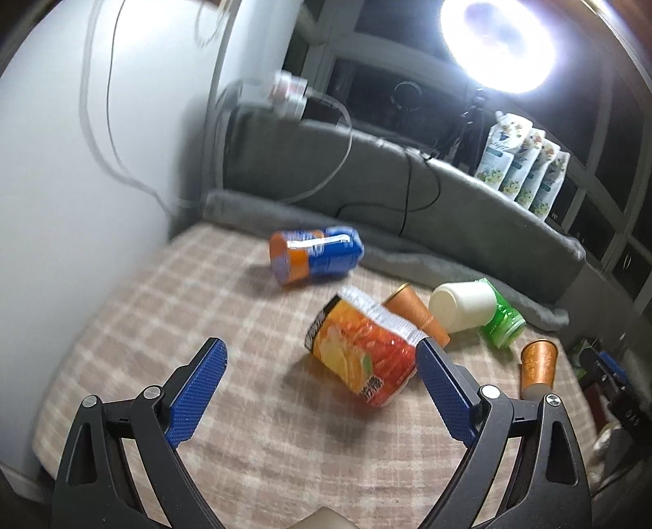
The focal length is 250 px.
**What depth does the camera see the point at [384, 144] at? Reply in plain English.**
From the viewpoint of this photo, the point at [384, 144] is 34.8 centimetres away.

**Estimate the camera's range to the point at [187, 289]. Reply in plain English.**
The estimated depth of the point at [187, 289] from the camera is 27.1 centimetres.

**Give me the depth of the point at [487, 223]. Reply in plain English.**
Relative to the camera, the point at [487, 223] sits at a depth of 37.0 centimetres.

**By what amount is the point at [302, 461] deeper than the point at [218, 347]? Reply in plain English.**
Measured from the camera, the point at [302, 461] sits behind the point at [218, 347] by 5.5 centimetres.

**How far off is the point at [138, 266] from whoever took this picture? Reply in plain English.**
In this image, the depth of the point at [138, 266] is roughly 32.4 centimetres.

**Is the point at [514, 264] less than 20 centimetres from the camera?**
No

